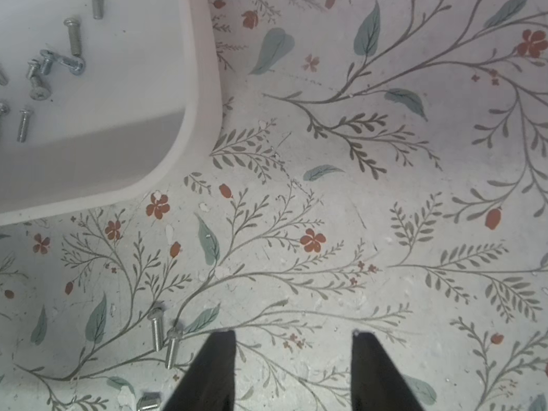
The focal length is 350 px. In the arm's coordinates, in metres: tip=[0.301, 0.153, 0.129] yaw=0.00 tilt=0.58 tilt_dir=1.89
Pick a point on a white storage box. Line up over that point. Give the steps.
White storage box: pixel (192, 10)
Spot straight below the gripper: (333, 262)
Offset right in the picture ~ -0.061 m
Offset up in the picture ~ 0.119 m
Picture right, in the arm's axes = (cos(yaw), sin(yaw)) = (cos(0.00), sin(0.00)) = (1.000, 0.000)
Picture up, in the arm's axes = (-sin(yaw), cos(yaw)) = (0.000, 1.000)
Move = offset right * picture right + offset up * picture up = -0.061 * (1.000, 0.000) + 0.119 * (0.000, 1.000) = (-0.061, 0.119) m
Target = tip + move = (0.301, 0.153) + (-0.061, 0.119) = (0.240, 0.272) m
Length of the move = sqrt((-0.061)**2 + 0.119**2) = 0.134 m
Lined up to begin with (within 0.02 m)? 0.134 >= 0.02, so no
